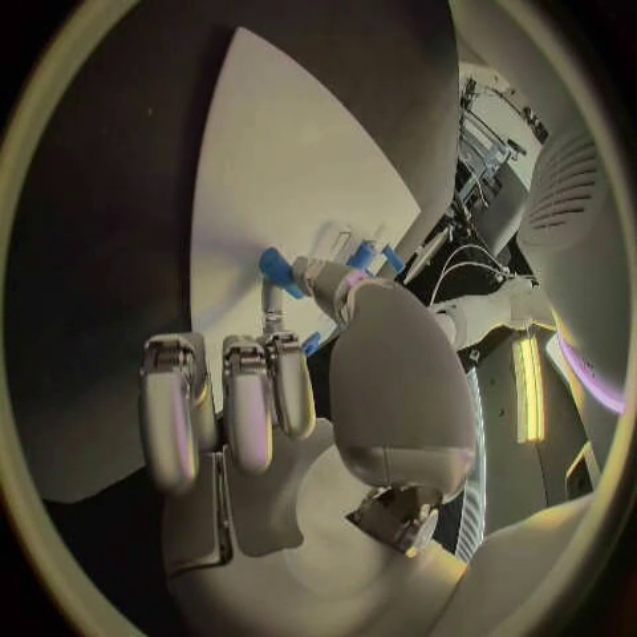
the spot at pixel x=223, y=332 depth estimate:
5.8 inches
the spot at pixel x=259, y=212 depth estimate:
3.7 inches
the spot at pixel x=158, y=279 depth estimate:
3.0 inches
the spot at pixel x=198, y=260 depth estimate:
3.4 inches
